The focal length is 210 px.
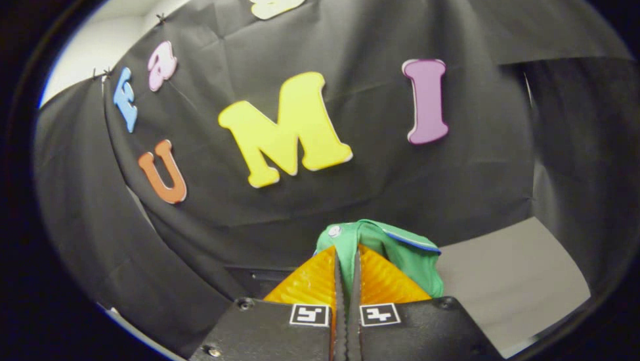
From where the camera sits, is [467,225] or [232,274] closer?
[232,274]

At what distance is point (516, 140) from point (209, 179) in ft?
3.51

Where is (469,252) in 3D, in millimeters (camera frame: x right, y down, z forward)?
(254, 156, 282)

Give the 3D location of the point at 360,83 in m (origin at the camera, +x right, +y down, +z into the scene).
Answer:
(0.102, -0.300, 0.511)

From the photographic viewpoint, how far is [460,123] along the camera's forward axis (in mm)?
515

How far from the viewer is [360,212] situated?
2.296ft

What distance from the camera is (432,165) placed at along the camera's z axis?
59.2 centimetres

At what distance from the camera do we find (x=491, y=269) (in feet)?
0.73

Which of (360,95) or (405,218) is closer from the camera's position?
(360,95)

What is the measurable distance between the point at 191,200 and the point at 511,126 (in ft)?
4.03

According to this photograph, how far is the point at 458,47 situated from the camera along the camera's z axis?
1.296ft

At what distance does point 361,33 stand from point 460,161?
54.7 centimetres

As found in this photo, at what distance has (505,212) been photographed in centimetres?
53.4

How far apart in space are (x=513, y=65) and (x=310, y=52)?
0.63 meters

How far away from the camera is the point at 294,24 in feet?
1.47

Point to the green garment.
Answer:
(409, 252)

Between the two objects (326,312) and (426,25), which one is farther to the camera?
(426,25)

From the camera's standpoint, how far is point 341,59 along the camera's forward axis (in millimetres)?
485
